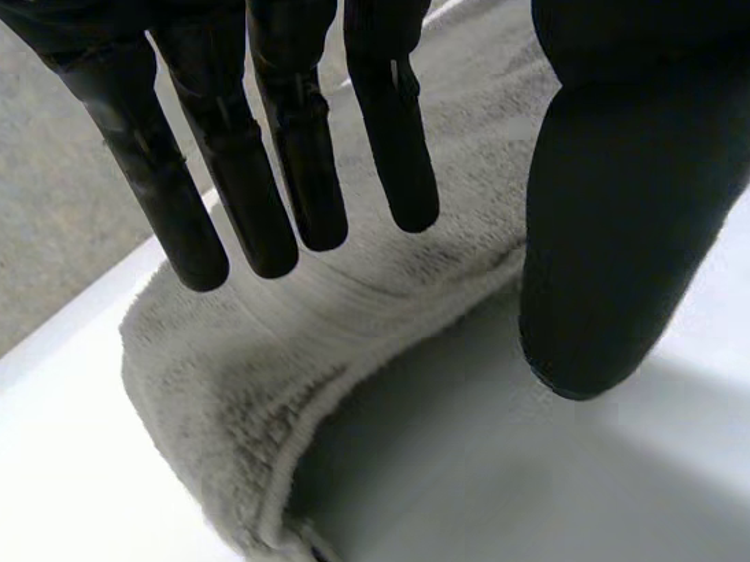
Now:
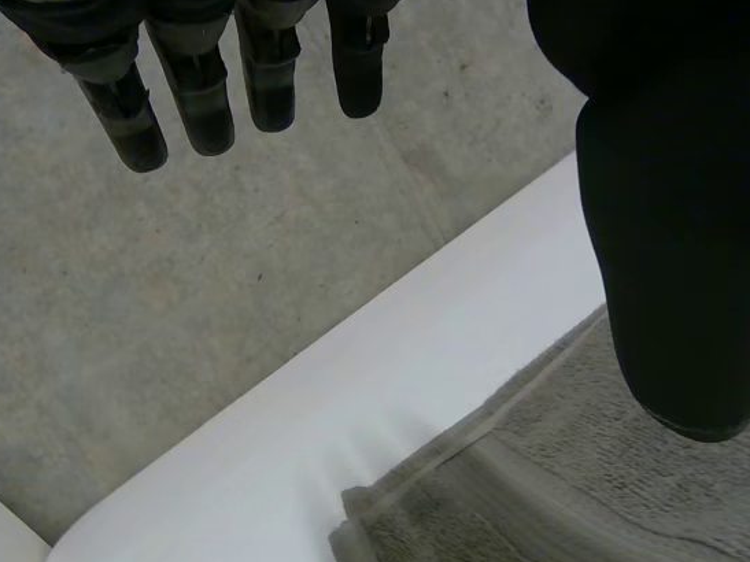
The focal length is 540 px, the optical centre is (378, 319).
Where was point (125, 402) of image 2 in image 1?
out of view
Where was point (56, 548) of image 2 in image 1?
out of view
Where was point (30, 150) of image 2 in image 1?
out of view
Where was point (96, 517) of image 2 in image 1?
out of view
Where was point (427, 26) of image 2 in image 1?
out of view
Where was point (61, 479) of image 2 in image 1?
out of view
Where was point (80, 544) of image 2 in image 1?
out of view
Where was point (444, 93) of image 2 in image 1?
out of view
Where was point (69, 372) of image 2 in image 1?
out of view
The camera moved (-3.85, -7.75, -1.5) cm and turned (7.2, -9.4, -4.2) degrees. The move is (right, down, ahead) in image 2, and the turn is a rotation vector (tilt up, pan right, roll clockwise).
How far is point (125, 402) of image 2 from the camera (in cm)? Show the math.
Same point in image 1: out of view, so can't triangulate
Depth ≈ 58.8 cm
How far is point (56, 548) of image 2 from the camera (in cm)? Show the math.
Same point in image 1: out of view, so can't triangulate
Depth ≈ 54.7 cm
